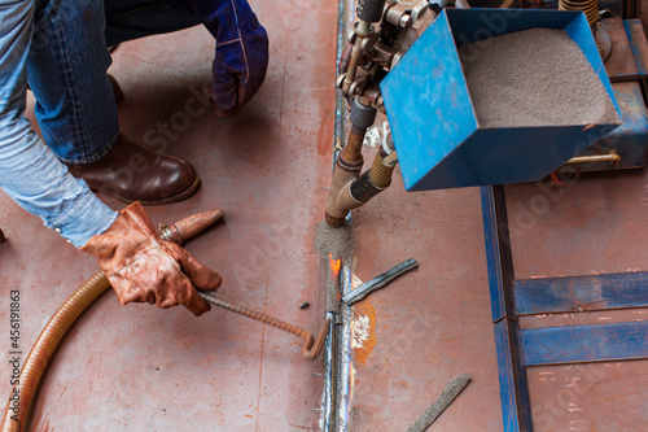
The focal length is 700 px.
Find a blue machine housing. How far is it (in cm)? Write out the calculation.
Position in the image: (451, 110)
Edge pixels: (394, 134), (601, 64)
Size in the image = √((601 − 394)² + (134 − 64)²) = 219 px
Physical size ≈ 26.2 cm
Depth = focal length × physical size ÷ size in the image = 700 × 26.2 ÷ 219 = 83.7 cm
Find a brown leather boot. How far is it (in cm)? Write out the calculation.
Position in the image: (139, 174)
Edge pixels: (66, 164), (198, 182)
Size in the image = √((198 − 66)² + (182 − 164)²) = 133 px
Physical size ≈ 24.5 cm
Depth = focal length × physical size ÷ size in the image = 700 × 24.5 ÷ 133 = 128.9 cm
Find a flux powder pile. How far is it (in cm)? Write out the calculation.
Position in the image: (534, 82)
Edge pixels: (462, 64), (613, 104)
Size in the image = √((613 − 462)² + (104 − 64)²) = 156 px
Physical size ≈ 19.1 cm
Depth = focal length × physical size ÷ size in the image = 700 × 19.1 ÷ 156 = 85.7 cm
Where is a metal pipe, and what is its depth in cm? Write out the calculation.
Position in the image: (359, 188)
Edge pixels: (325, 217), (395, 157)
Size in the image = √((395 − 325)² + (217 − 157)²) = 92 px
Physical size ≈ 14.5 cm
Depth = focal length × physical size ÷ size in the image = 700 × 14.5 ÷ 92 = 110.3 cm
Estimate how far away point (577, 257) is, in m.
1.166
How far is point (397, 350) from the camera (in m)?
1.119
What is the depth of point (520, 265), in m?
1.162
